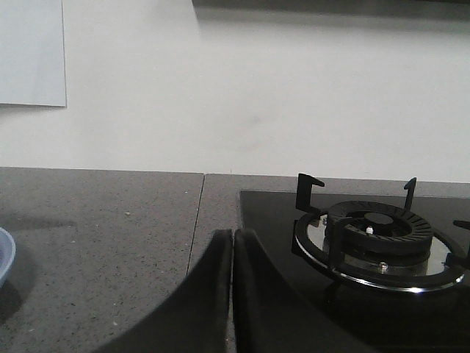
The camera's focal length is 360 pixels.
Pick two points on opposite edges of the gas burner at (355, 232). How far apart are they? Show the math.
Physical size: about 17.9 cm
Edge pixels: (294, 231), (448, 236)
Size in the image = sqrt((448 - 294)^2 + (236 - 231)^2) = 154 px
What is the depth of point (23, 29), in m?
0.60
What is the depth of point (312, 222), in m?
0.47
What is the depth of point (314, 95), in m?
0.65
